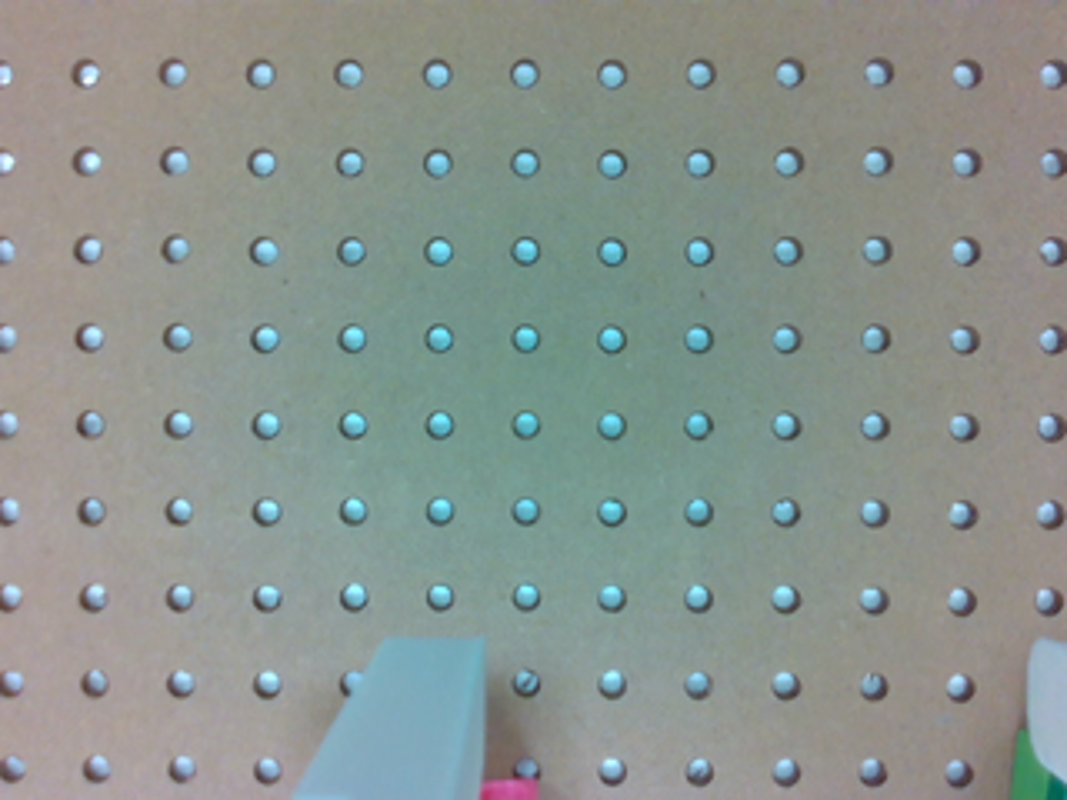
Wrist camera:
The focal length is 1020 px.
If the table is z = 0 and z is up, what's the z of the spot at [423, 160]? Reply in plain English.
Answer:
Its height is 0.0 cm.
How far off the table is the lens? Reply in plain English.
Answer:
The camera is at 29.8 cm.
